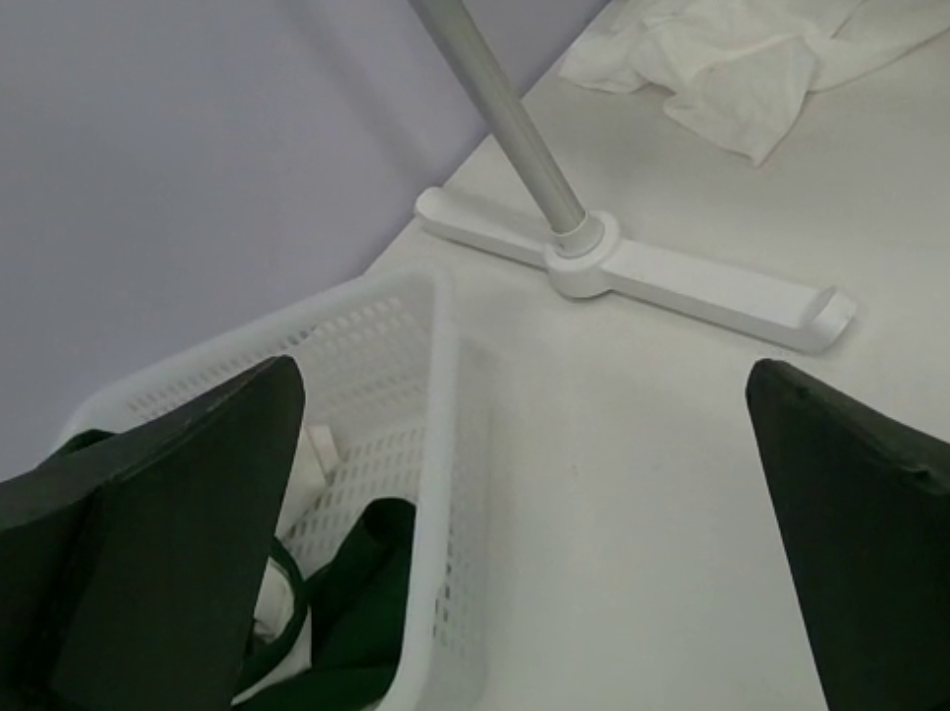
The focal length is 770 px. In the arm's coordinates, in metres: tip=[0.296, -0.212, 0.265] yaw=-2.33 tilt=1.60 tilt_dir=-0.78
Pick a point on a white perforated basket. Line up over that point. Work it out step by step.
White perforated basket: at (373, 343)
Going straight down, the gripper lands at: (838, 693)
Error right in the picture ~ -0.224 m
Error up in the picture ~ 0.217 m
Picture right, in the arm's axes = (cos(yaw), sin(yaw)) = (cos(-2.33), sin(-2.33)) = (-0.688, -0.725)
Picture up, in the arm's axes = (-sin(yaw), cos(yaw)) = (0.725, -0.688)
Move = error right * picture right + error up * picture up = -0.224 * (-0.688, -0.725) + 0.217 * (0.725, -0.688) = (0.311, 0.013) m
Target = tip + move = (0.296, -0.212) + (0.311, 0.013) = (0.607, -0.199) m
Distance to move = sqrt(0.311**2 + 0.013**2) = 0.311 m
Lined up before the move (within 0.02 m)? 0.311 >= 0.02, so no
